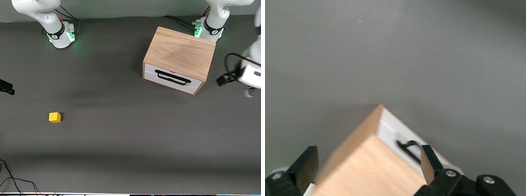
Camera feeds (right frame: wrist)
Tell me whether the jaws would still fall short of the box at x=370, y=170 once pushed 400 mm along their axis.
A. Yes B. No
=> B
